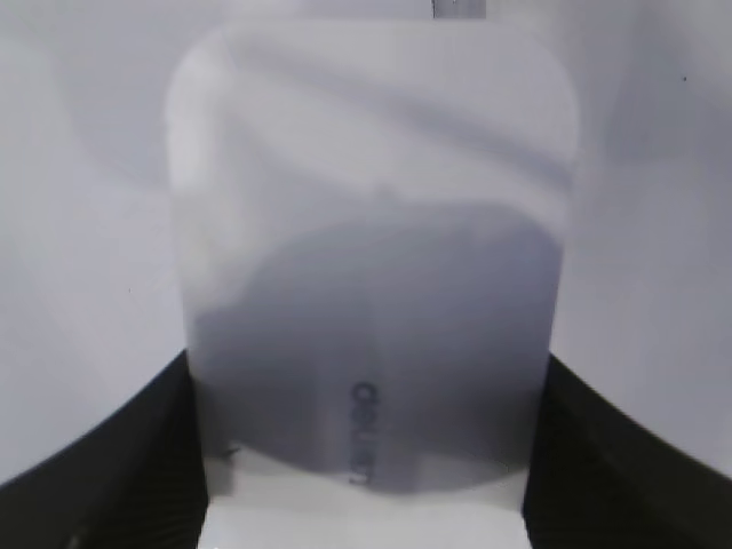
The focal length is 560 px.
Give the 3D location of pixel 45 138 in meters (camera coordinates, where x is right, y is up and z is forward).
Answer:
(-0.147, 0.052, 0.258)

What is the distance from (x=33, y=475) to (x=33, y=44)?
24.6cm

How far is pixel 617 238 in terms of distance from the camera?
297 mm

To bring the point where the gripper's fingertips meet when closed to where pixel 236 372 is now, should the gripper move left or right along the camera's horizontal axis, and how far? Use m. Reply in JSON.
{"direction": "left", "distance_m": 0.023}

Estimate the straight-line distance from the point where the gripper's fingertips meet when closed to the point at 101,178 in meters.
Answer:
0.196

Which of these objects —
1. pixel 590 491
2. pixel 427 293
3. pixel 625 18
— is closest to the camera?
pixel 590 491

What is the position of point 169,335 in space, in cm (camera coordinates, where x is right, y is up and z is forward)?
(-9.5, -3.9, 26.8)

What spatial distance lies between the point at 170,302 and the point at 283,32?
0.208m

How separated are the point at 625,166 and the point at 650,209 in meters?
0.027

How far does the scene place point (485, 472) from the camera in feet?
0.362

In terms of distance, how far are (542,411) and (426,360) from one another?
0.021 meters

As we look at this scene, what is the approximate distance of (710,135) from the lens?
299 mm

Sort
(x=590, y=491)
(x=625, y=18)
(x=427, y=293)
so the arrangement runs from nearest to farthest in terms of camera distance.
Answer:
(x=590, y=491) → (x=427, y=293) → (x=625, y=18)

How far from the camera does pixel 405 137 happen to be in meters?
0.089

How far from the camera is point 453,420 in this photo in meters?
0.106

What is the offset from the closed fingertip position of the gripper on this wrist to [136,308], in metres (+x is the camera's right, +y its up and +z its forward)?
(-0.108, 0.000, 0.145)

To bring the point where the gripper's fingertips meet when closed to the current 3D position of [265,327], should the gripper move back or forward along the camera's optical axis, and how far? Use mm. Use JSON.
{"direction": "back", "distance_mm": 22}

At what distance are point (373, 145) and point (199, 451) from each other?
0.202 feet

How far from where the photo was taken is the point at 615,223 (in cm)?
29.6

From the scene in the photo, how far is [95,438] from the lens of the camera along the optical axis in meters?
0.081

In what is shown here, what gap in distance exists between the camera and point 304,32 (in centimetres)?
8.4

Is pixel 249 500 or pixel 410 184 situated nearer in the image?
pixel 410 184

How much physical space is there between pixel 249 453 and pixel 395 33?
8.0 cm

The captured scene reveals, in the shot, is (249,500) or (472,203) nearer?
(472,203)

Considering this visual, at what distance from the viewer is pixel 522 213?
3.70 inches

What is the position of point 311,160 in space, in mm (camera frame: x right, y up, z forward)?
(-9, 15, 90)

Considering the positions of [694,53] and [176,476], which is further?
[694,53]
